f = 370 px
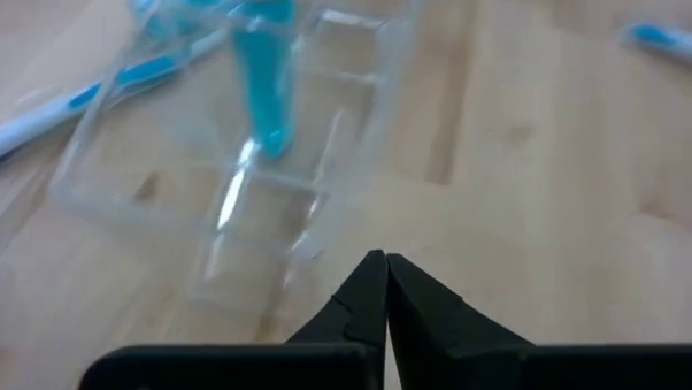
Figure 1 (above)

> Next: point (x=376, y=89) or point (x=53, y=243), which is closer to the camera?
Point (x=53, y=243)
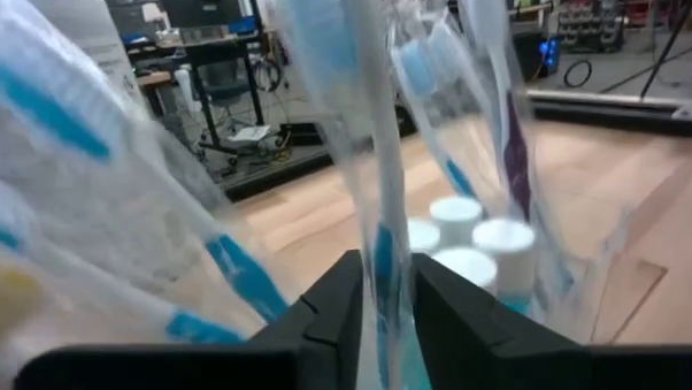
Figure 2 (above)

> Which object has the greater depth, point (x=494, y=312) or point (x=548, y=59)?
Point (x=548, y=59)
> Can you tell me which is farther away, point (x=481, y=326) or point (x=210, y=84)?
Point (x=210, y=84)
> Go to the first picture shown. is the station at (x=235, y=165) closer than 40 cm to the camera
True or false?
True
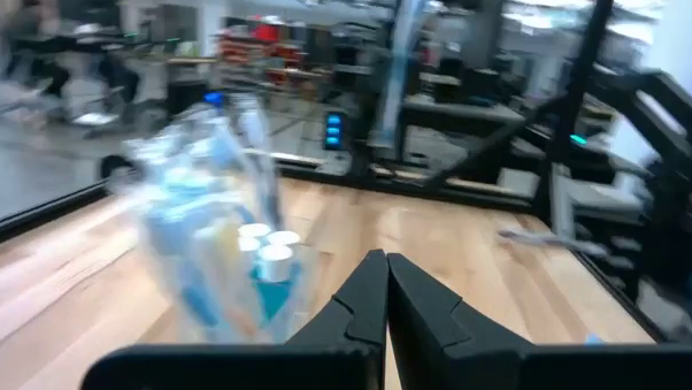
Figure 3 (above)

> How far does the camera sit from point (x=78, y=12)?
343.9 cm
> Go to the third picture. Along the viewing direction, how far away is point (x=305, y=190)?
70.2 cm
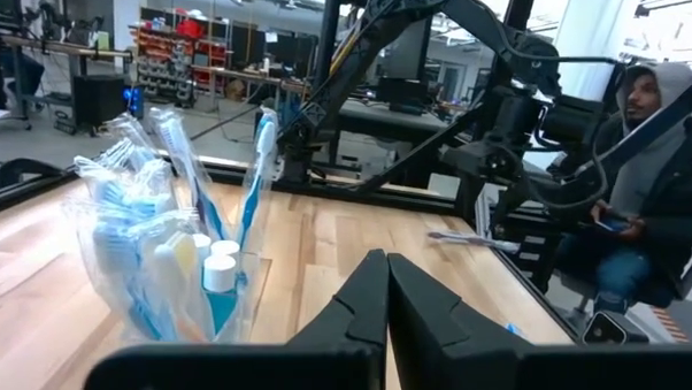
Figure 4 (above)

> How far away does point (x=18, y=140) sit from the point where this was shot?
286.6 cm
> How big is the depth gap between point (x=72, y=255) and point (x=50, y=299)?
5.9 cm
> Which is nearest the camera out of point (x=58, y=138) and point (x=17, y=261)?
Point (x=17, y=261)
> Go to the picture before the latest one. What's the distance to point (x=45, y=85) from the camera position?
361.4 cm
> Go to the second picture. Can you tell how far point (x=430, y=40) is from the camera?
19.0 cm
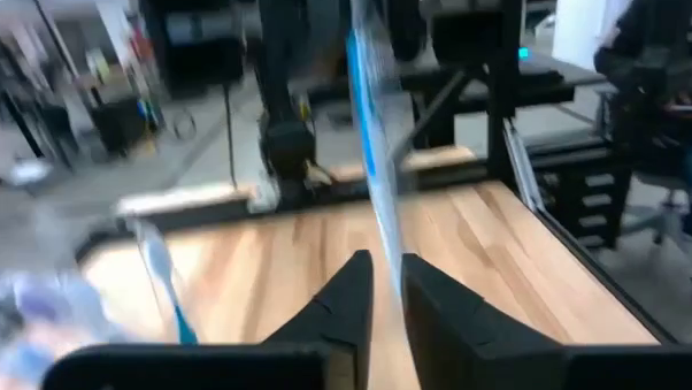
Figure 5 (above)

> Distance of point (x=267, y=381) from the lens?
3.6 cm
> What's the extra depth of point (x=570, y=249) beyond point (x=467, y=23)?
25.6 cm
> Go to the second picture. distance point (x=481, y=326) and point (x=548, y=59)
493.9 cm
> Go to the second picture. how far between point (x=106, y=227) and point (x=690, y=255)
33.4 cm
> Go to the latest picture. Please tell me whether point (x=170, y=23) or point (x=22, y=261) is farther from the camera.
Point (x=22, y=261)
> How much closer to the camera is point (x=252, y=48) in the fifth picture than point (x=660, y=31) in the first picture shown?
3.0 cm
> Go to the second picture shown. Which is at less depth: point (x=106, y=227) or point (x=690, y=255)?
Point (x=106, y=227)
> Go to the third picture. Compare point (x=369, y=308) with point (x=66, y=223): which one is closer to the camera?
Point (x=369, y=308)
